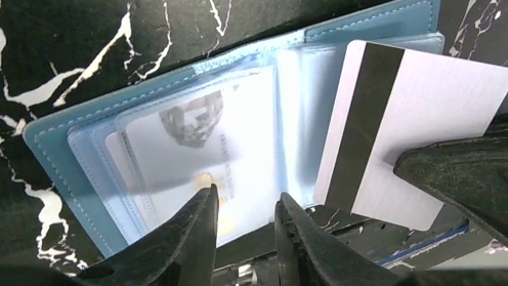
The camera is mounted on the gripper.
### From the camera's view, does putting your hand on the left side of the grey card seen at (x=430, y=123) and pushing move the grey card seen at (x=430, y=123) toward the pale card seen at (x=185, y=143)?
no

### Suppose a detector swapped the horizontal pixel positions of the grey card seen at (x=430, y=123) and the pale card seen at (x=185, y=143), with x growing rightward. Would the x-value it gives the grey card seen at (x=430, y=123) be too large or too small?
too small

